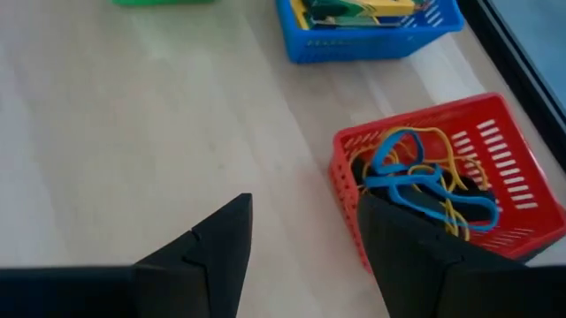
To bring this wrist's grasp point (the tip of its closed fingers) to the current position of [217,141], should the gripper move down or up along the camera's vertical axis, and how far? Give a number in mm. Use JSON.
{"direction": "up", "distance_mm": 31}

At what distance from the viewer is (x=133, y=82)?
0.229 metres

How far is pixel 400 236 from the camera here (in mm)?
76

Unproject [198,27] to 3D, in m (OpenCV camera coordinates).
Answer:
(-0.074, -0.115, 0.254)

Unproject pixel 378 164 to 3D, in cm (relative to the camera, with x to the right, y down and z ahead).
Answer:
(7.1, 0.6, 21.1)

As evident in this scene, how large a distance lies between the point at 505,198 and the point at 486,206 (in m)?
0.052

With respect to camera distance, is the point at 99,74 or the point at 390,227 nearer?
the point at 390,227

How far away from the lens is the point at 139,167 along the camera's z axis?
0.212 m

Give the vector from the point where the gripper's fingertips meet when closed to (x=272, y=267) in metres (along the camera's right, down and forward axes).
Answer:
(-0.017, 0.063, 0.103)

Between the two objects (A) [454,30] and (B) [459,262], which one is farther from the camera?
(A) [454,30]

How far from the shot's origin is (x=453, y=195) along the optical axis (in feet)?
0.677

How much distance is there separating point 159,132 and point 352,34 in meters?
0.165

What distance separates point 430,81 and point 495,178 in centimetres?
11.1

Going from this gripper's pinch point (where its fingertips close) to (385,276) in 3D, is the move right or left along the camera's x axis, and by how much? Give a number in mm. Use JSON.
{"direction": "right", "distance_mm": 20}

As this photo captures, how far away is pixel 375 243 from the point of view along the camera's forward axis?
0.300 ft

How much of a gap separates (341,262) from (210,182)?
119 mm

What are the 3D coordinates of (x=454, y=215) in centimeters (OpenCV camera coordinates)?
(12.1, 4.1, 20.1)

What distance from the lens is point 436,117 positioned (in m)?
0.220

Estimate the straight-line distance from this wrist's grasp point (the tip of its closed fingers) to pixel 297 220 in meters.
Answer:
0.120

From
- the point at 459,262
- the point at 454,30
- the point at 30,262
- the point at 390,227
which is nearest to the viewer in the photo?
the point at 459,262

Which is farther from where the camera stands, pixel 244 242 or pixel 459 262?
pixel 244 242

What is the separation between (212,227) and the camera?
0.247 feet

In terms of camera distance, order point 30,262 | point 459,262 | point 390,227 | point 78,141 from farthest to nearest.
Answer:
point 78,141 > point 30,262 > point 390,227 > point 459,262

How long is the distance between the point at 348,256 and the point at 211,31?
224 millimetres

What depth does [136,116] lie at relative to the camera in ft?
0.729

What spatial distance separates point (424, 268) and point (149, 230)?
18.8 cm

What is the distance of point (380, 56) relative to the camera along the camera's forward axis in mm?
273
